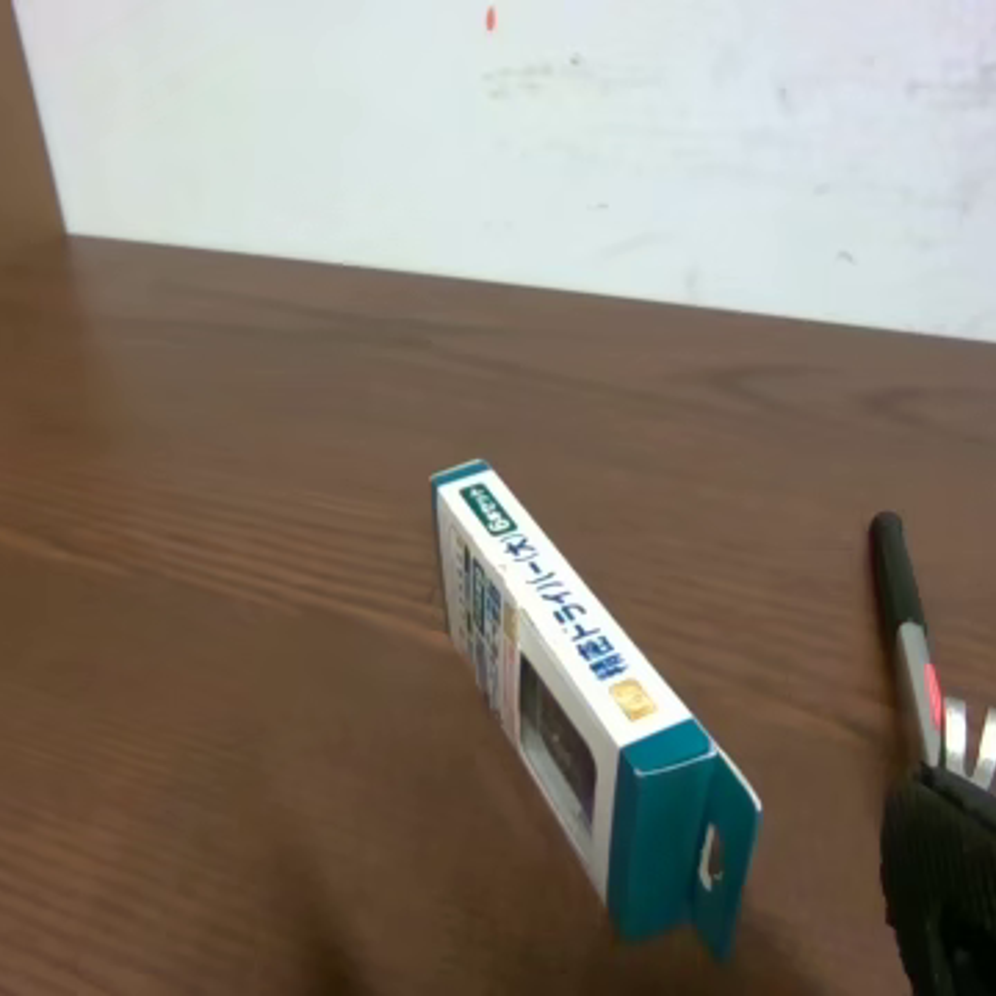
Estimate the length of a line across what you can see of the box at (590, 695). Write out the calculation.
Actual size ~ 15.8 cm
Edge pixels: (459, 465), (729, 938)
Apparent size = sqrt((729 - 459)**2 + (938 - 465)**2) = 545 px
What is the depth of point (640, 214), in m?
0.577
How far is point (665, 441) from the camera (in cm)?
46.4
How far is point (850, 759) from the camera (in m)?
0.299
